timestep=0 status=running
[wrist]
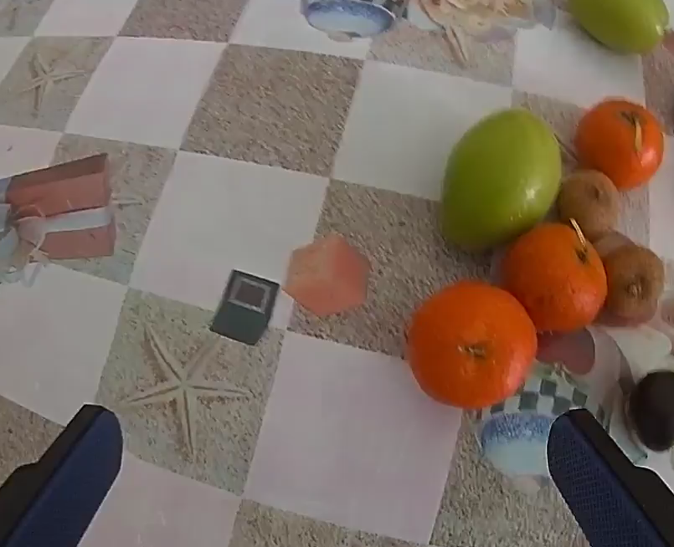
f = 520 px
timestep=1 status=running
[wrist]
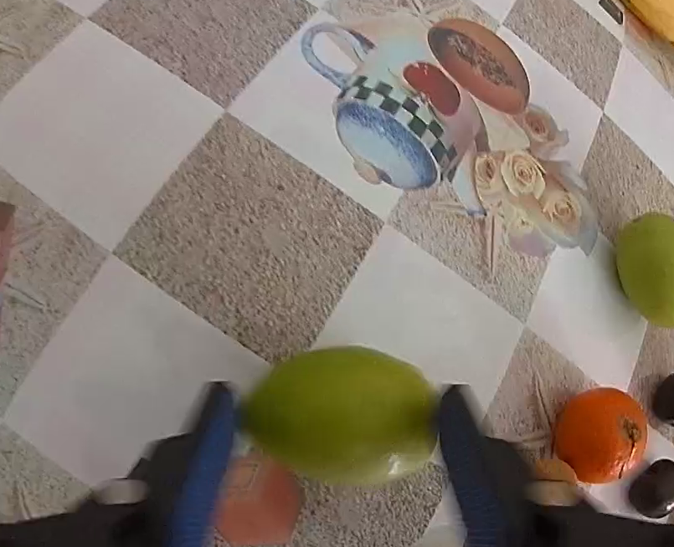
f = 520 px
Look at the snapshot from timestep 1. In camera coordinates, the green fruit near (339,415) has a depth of 0.11 meters.
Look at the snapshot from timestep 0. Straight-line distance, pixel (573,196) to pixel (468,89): 0.07 meters.
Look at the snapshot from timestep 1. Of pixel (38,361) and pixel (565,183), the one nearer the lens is pixel (38,361).
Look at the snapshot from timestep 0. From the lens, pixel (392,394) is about 0.17 meters away.
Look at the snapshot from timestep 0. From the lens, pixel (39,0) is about 0.25 meters away.
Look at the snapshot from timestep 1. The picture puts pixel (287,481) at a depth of 0.15 meters.
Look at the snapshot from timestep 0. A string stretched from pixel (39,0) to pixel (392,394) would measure 0.30 meters.
